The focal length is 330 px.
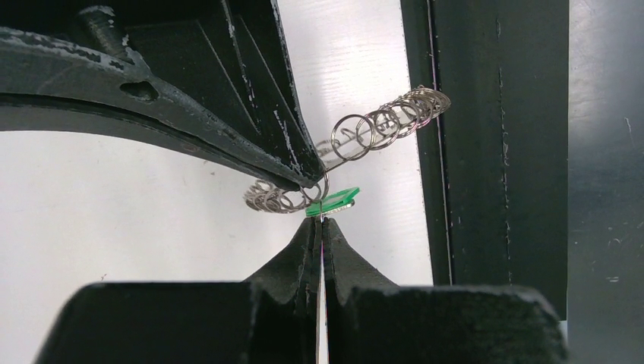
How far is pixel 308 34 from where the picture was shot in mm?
342

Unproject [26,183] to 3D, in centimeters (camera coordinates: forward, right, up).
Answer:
(40.2, -37.1, 0.2)

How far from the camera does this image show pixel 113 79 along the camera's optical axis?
0.269 ft

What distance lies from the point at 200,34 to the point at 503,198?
1.162 feet

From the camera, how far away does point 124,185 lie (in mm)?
393

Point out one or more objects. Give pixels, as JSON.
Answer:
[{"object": "key", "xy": [332, 200]}]

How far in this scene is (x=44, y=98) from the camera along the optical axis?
3.35 inches

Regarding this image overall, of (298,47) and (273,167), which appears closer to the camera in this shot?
(273,167)

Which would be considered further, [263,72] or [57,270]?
[57,270]

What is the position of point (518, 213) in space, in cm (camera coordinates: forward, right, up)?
(36.7, 21.5, -3.2)

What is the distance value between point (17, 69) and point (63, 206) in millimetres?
425

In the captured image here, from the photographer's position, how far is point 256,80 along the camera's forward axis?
129 mm

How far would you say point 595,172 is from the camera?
353 mm

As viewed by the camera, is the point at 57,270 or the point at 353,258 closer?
the point at 353,258

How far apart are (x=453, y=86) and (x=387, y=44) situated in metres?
0.08

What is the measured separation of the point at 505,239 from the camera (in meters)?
0.37

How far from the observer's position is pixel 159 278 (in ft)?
1.37

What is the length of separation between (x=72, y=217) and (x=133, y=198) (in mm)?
88
